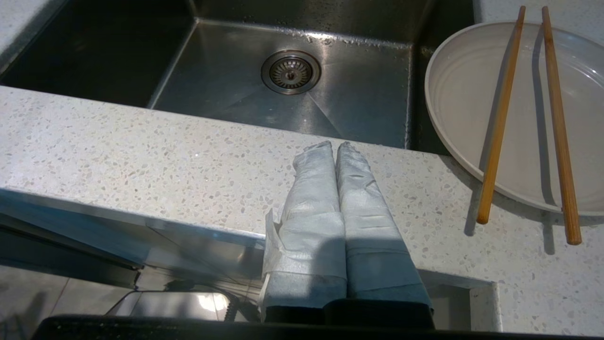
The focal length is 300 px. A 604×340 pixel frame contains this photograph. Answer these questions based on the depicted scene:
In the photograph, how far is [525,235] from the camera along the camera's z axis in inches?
8.71

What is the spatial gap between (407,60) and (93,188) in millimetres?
560

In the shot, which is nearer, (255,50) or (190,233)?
(190,233)

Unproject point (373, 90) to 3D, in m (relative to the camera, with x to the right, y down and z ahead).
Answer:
(0.128, -0.150, 0.561)

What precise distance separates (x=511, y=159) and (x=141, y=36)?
0.573 meters

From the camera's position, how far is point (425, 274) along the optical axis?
0.719 ft

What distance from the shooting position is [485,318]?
0.678 ft

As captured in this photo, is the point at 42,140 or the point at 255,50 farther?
the point at 255,50

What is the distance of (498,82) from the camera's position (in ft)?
0.903

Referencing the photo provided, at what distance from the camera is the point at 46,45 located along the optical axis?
0.365 m

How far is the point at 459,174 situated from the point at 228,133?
0.201 m

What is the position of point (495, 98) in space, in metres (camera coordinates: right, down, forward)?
(0.172, -0.066, 0.268)

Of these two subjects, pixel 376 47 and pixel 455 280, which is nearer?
pixel 455 280

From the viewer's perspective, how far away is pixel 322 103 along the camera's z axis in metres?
0.558

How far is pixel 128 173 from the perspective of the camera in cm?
25.1

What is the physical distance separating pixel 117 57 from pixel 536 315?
0.595 m

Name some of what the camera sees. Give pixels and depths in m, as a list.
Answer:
- off-white plate (514, 117): 0.266 m

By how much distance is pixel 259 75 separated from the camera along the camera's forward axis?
597 millimetres
